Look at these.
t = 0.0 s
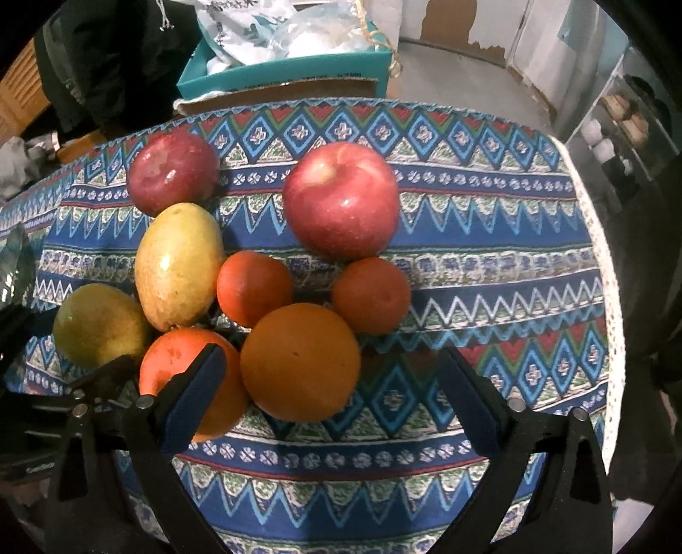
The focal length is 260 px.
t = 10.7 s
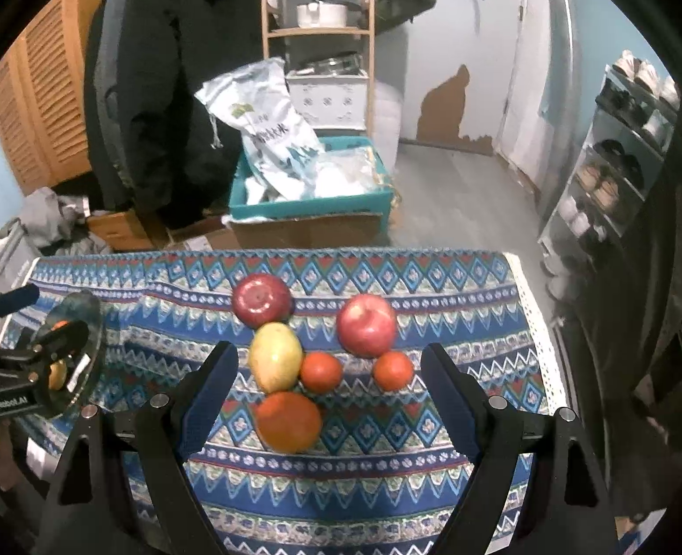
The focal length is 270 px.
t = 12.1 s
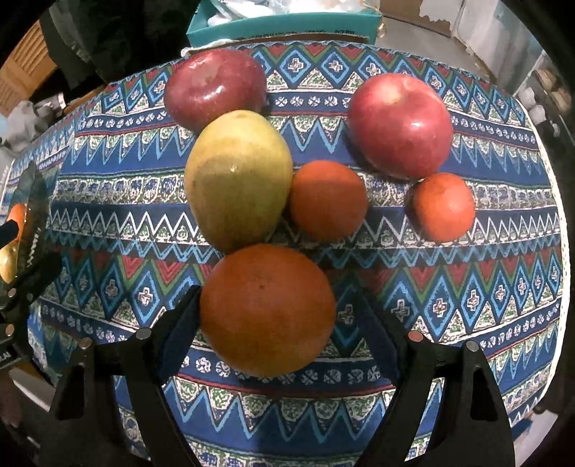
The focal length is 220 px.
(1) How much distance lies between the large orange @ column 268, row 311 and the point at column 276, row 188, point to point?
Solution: about 2.2 inches
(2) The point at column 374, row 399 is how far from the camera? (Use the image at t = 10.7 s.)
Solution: about 11.5 inches
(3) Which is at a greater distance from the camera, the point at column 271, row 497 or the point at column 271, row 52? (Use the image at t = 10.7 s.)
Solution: the point at column 271, row 52
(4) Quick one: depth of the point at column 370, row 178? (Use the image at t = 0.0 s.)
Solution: about 5.0 inches
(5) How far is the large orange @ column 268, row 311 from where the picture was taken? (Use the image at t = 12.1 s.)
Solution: about 3.2 inches
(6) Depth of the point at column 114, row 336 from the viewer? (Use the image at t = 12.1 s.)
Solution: about 5.1 inches
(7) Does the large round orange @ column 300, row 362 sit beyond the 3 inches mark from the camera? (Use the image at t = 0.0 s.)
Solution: yes
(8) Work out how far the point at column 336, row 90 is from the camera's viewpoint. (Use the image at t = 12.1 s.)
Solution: about 6.2 inches
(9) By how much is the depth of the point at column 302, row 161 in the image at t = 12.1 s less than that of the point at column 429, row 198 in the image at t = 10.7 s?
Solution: 39.5 inches
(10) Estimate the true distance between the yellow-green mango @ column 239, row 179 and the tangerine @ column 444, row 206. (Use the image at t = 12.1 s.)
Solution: about 4.5 inches
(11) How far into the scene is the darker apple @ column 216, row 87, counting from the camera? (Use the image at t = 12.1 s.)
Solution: about 4.4 inches
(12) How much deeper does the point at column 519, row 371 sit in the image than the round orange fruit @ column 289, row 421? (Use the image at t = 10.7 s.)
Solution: about 2.3 inches
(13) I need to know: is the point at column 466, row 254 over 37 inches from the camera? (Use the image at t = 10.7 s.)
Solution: no
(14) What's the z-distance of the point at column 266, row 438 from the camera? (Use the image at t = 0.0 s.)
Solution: about 5.6 inches
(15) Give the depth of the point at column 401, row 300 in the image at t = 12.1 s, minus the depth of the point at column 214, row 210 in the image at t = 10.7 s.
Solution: -29.1 inches
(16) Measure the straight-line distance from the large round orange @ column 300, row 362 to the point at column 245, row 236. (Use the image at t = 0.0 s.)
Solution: about 4.6 inches
